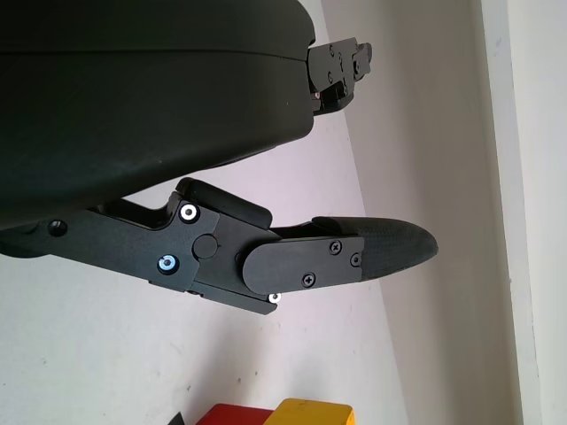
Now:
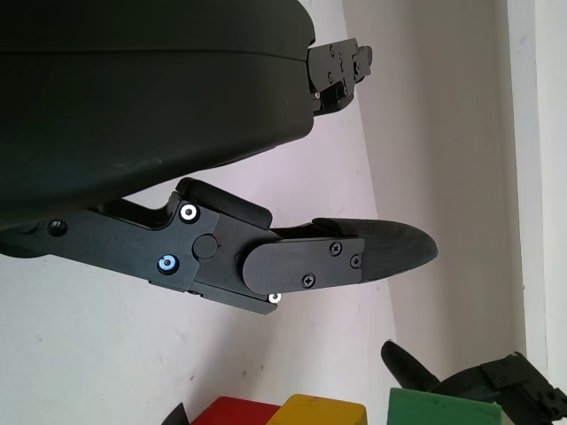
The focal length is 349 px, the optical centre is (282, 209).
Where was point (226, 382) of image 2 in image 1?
[221, 389]
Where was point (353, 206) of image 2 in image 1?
[341, 211]
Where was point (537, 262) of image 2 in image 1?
[521, 257]
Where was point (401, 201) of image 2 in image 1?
[389, 203]
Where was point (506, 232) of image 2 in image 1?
[490, 229]
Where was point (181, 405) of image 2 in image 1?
[179, 414]
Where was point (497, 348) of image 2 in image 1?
[488, 342]
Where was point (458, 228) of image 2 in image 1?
[445, 228]
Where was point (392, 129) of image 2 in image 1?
[377, 134]
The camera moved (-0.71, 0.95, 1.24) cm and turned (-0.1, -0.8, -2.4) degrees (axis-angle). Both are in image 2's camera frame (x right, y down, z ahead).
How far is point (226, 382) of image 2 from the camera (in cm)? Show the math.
Match in image 1: (221, 389)
Lens distortion: small
Without the rotation = (221, 389) rotated by (0.1, 0.8, 2.4) degrees = (219, 385)
Shift in x = 219 - 226 = -7 px, too small to triangulate
Estimated depth: about 23.7 cm
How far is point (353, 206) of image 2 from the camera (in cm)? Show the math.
Match in image 1: (341, 211)
Lens distortion: small
Without the rotation = (341, 211) rotated by (0.1, 0.8, 2.4) degrees = (346, 213)
Shift in x = 346 - 353 = -7 px, too small to triangulate
Estimated depth: about 47.6 cm
